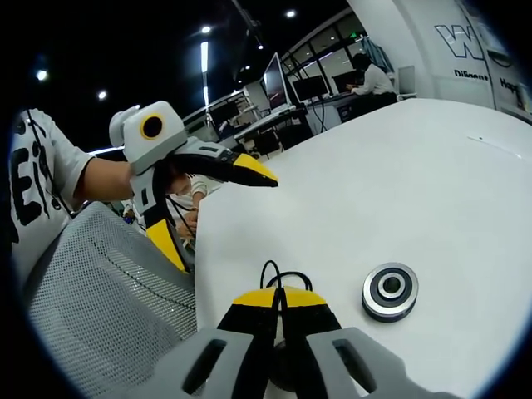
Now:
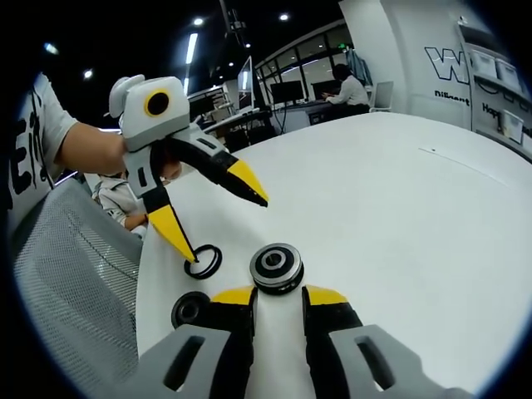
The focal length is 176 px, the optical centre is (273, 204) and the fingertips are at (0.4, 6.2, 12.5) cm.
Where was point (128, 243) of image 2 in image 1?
[167, 266]
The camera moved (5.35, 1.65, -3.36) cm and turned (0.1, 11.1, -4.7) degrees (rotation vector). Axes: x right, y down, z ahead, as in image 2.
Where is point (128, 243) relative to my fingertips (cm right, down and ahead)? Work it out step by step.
In image 1: (167, 266)
Lens distortion: too large to triangulate
Depth by eye ~ 21.8 cm
Right of the camera ~ -24.7 cm
Down from the camera ~ 6.8 cm
Offset = (right, down, depth) - fingertips = (-24.7, 6.8, 21.8) - (0.4, 6.2, 12.5) = (-25.1, 0.6, 9.3) cm
Between the fingers? no
